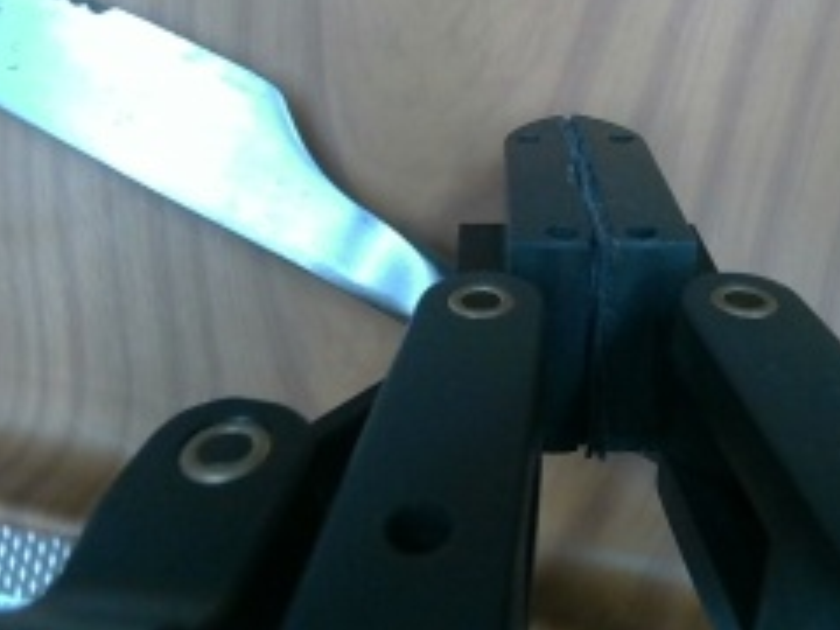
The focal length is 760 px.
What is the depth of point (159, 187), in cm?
10.9
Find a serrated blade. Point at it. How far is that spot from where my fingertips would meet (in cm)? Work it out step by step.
Where the fingertips would meet: pixel (582, 227), depth ≈ 11.2 cm
Serrated blade: pixel (103, 110), depth ≈ 10.9 cm
Ahead = object depth − fingertip depth = 10.9 − 11.2 = -0.3 cm
Right of the fingertips ≈ -6.9 cm
Down from the fingertips ≈ -1.7 cm
Total distance = √(ahead² + right² + down²) = √((-0.3)² + (-6.9)² + (-1.7)²) = 7.1 cm
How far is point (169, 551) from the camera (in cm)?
5.0
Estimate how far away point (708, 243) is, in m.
0.113
